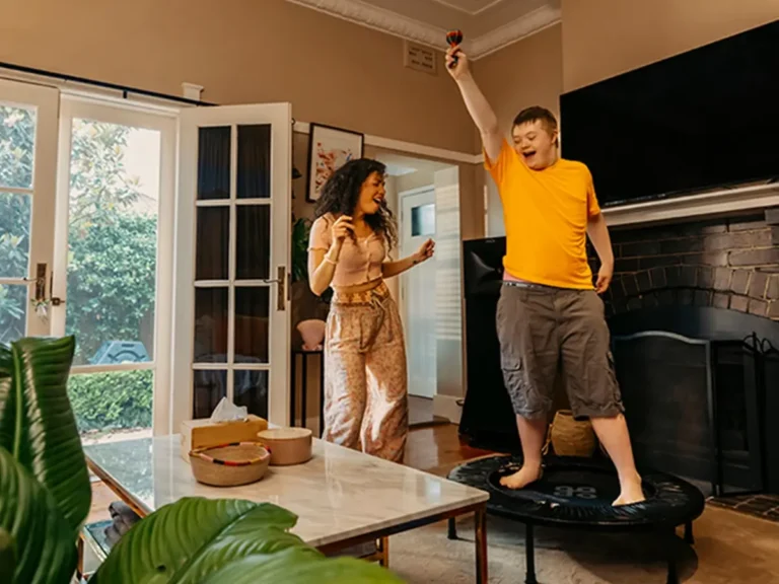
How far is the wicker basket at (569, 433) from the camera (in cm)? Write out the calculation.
Edge pixels: (547, 439), (596, 439)
Actual size ≈ 26.0 cm
Size in the image = 596 − 547 = 49 px
Focal length ≈ 590 px
Depth = focal length × actual size ÷ size in the image = 590 × 26.0 ÷ 49 = 313.1 cm
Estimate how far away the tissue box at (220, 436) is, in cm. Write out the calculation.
Edge pixels: (182, 441), (267, 420)
Actual size ≈ 22.9 cm
Size in the image = √((267 − 182)² + (441 − 420)²) = 88 px
Depth = focal length × actual size ÷ size in the image = 590 × 22.9 ÷ 88 = 153.5 cm
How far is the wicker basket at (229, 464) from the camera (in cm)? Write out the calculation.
Edge pixels: (191, 470), (270, 459)
Actual size ≈ 18.0 cm
Size in the image = √((270 − 191)² + (470 − 459)²) = 80 px
Depth = focal length × actual size ÷ size in the image = 590 × 18.0 ÷ 80 = 132.8 cm
